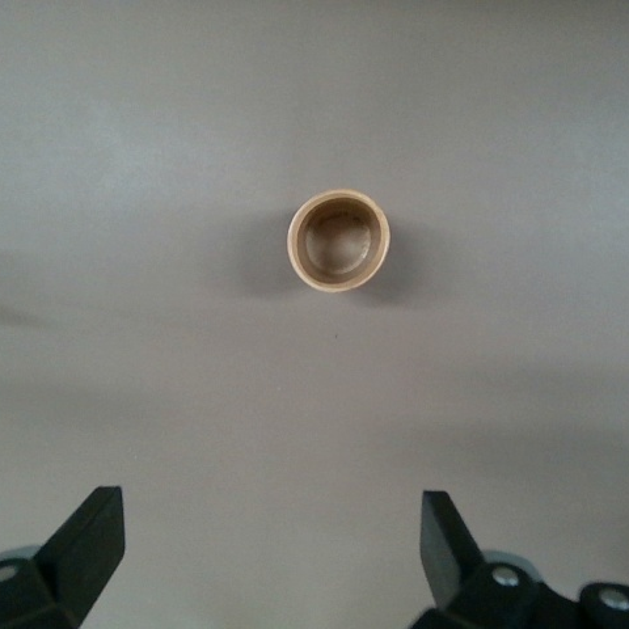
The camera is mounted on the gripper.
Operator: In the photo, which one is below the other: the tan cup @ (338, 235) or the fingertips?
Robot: the fingertips
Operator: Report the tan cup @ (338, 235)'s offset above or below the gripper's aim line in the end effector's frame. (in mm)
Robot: up by 101
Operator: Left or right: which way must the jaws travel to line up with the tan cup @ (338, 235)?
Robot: right
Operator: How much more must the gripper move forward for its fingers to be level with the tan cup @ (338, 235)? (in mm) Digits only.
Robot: 370
